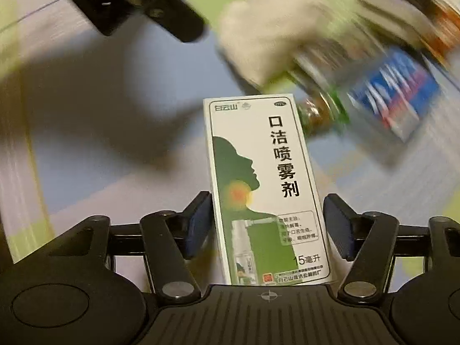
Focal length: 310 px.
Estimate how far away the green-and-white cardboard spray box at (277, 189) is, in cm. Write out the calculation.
True size ≈ 4.6 cm
Edges: (212, 197), (315, 185)
Apparent size = √((315 - 212)² + (197 - 185)²) = 104 px
Depth = focal length · true size / apparent size = 310 · 4.6 / 104 = 13.7 cm
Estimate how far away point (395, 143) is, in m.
0.214
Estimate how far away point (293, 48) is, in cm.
21.3
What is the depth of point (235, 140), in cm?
14.8
